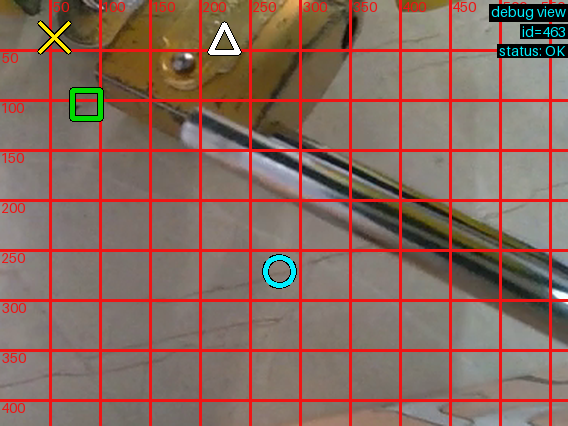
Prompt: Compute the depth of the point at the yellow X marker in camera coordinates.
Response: Looking through the camera, the point at the yellow X marker is about 9.0 centimetres away.

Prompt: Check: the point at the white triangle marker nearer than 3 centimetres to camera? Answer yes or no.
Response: no

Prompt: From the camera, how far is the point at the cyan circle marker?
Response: The range from the camera to the point at the cyan circle marker is 9.3 centimetres.

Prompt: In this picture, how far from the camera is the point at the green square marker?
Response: In this image, the depth of the point at the green square marker is roughly 9.0 centimetres.

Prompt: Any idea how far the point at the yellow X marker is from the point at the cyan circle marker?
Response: Measured in 3D, the distance from the point at the yellow X marker to the point at the cyan circle marker is 5.1 centimetres.

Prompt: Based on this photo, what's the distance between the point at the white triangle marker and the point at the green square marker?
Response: Straight-line distance, the point at the white triangle marker to the point at the green square marker: 2.6 centimetres.

